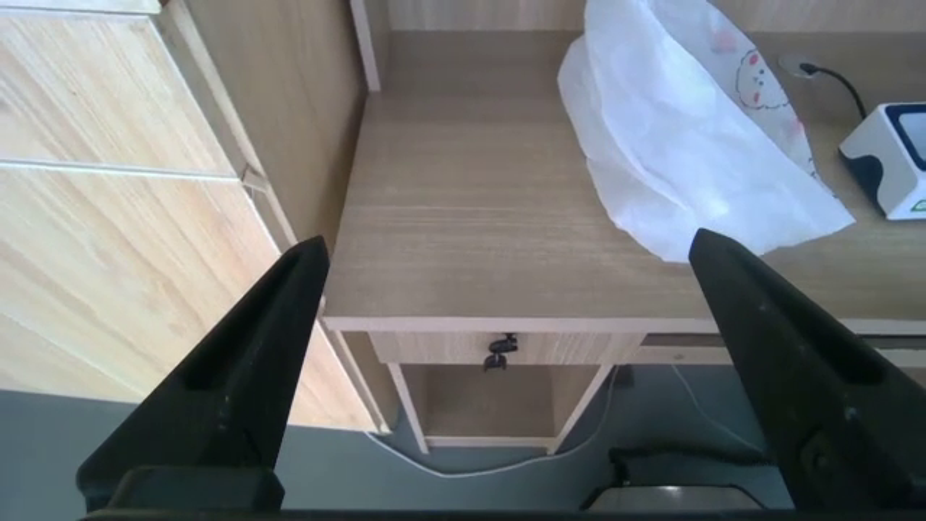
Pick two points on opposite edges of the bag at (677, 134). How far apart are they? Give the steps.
True size ≈ 22.8 cm
Edge pixels: (593, 180), (777, 81)
Apparent size = sqrt((777 - 593)^2 + (180 - 81)^2) = 209 px
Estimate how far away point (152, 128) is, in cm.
33.7
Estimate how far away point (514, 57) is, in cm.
64.5
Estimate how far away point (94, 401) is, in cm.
115.1
